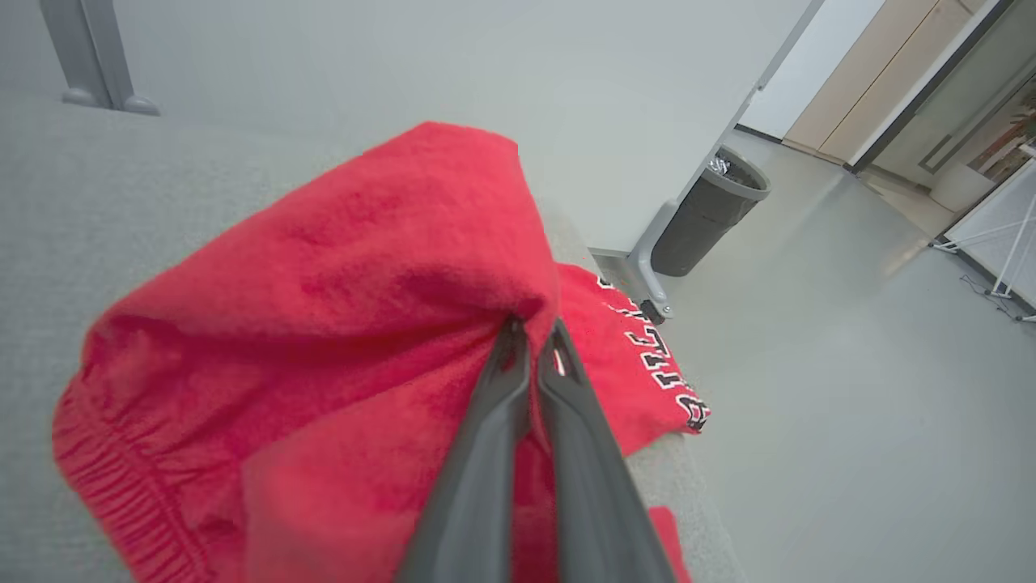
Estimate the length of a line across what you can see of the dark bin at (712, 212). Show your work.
True size ≈ 35.7 cm
Edge pixels: (668, 274), (750, 162)
Size in the image = sqrt((750 - 668)^2 + (274 - 162)^2) = 139 px
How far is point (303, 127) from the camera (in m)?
0.60
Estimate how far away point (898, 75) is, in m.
2.69
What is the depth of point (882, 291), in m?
1.67
